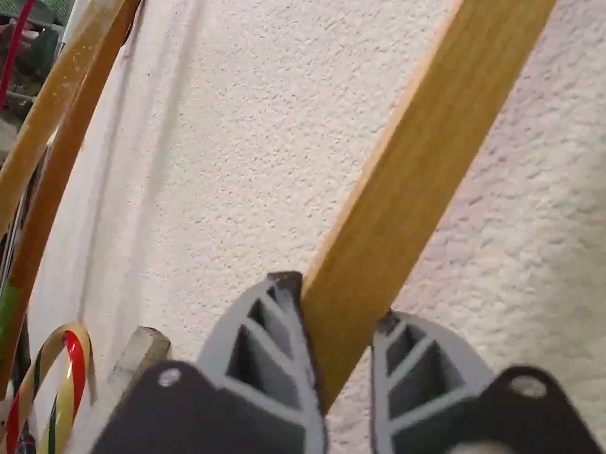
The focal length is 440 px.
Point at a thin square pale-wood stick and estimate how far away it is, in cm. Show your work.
Position in the image: (498, 41)
Edge pixels: (436, 37), (517, 79)
Size in the image = sqrt((517 - 436)^2 + (79 - 37)^2) = 91 px
Physical size: about 2.1 cm
Depth = focal length * physical size / size in the image = 440 * 2.1 / 91 = 10.2 cm
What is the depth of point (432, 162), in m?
0.104
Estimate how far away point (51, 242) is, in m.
0.771
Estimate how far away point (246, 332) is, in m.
0.093
